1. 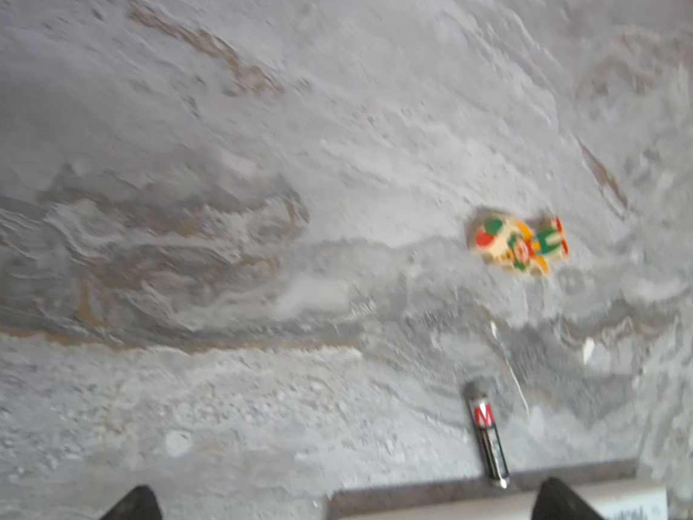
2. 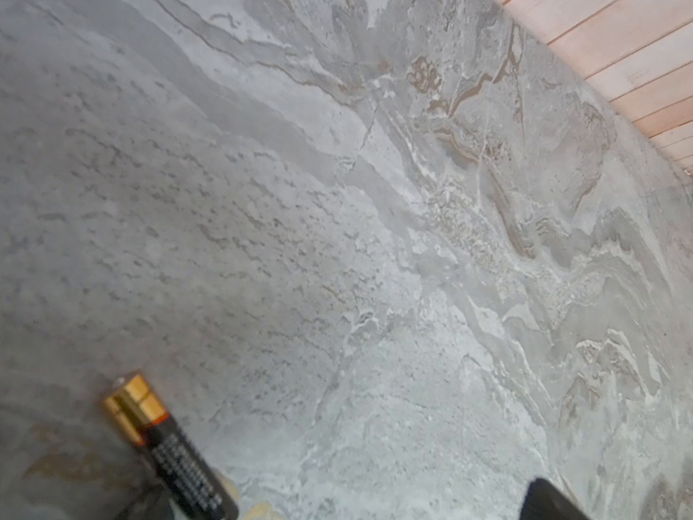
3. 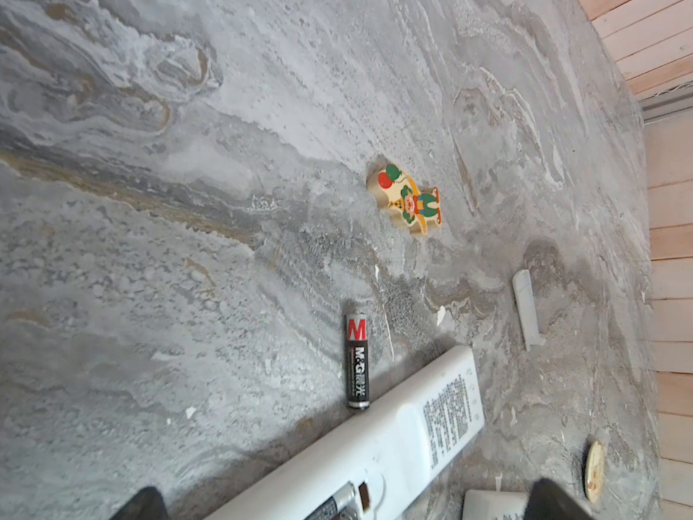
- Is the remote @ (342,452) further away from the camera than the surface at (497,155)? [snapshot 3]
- No.
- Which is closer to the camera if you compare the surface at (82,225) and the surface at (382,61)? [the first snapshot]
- The surface at (82,225), I think.
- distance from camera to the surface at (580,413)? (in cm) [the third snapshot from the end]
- Approximately 22.2 centimeters.
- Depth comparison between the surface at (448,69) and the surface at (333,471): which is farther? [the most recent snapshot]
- I think the surface at (448,69).
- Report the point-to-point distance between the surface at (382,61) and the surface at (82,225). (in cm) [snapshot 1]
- roughly 15.6 centimeters
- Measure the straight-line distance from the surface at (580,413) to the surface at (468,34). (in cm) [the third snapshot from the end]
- Around 20.5 centimeters.
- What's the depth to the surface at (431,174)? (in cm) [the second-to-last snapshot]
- Roughly 18.4 centimeters.
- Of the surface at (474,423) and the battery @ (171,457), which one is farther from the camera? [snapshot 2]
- the surface at (474,423)
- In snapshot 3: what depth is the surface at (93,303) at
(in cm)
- About 12.6 centimeters.
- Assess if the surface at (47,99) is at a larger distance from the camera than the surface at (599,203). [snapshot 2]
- No.
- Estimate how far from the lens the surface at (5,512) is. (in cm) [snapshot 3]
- I'd estimate 10.7 centimeters.
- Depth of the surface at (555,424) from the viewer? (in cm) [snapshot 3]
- About 36.0 centimeters.
